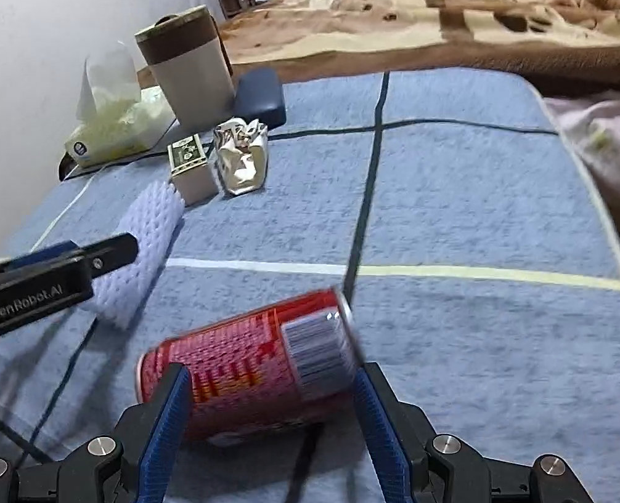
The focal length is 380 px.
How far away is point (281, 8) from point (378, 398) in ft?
4.457

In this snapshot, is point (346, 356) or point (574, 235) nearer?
point (346, 356)

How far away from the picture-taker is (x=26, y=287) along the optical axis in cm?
11.5

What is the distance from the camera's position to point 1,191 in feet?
3.192

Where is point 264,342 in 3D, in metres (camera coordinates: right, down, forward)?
(-0.015, 0.031, 0.124)

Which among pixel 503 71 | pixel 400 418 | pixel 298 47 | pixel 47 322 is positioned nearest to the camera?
pixel 400 418

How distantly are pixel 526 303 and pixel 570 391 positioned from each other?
1.92 inches

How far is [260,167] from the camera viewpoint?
27.0 cm

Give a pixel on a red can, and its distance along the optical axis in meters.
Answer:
[252, 362], 0.121 meters

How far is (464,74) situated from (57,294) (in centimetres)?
40.8

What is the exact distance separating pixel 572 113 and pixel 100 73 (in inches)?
23.11

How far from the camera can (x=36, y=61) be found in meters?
1.019

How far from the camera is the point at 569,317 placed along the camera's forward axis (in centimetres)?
14.7

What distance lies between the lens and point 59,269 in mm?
128

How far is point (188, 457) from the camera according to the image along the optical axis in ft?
0.472

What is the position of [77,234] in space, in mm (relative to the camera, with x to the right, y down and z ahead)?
(-216, -20, 308)

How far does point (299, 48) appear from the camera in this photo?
0.702 meters

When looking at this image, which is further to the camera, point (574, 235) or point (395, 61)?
point (395, 61)

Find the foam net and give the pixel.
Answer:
(142, 252)
